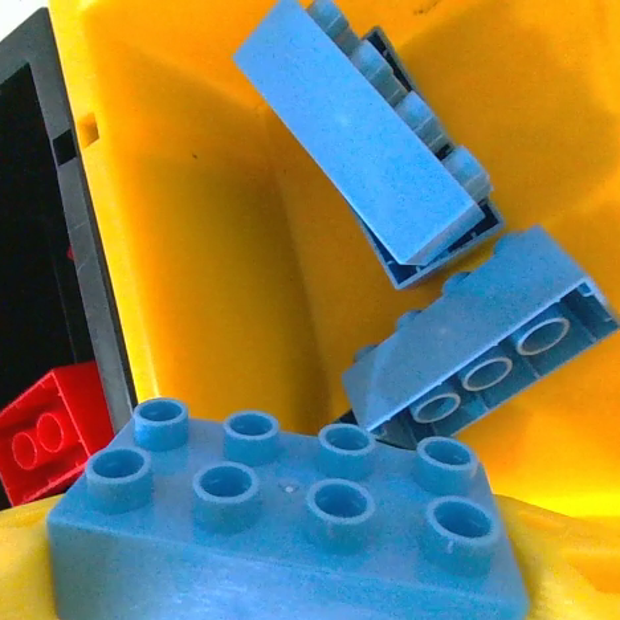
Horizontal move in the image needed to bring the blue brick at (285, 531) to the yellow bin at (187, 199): left.
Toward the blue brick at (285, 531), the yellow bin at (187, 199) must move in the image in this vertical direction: down.
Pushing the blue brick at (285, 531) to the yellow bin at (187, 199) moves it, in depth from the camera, farther
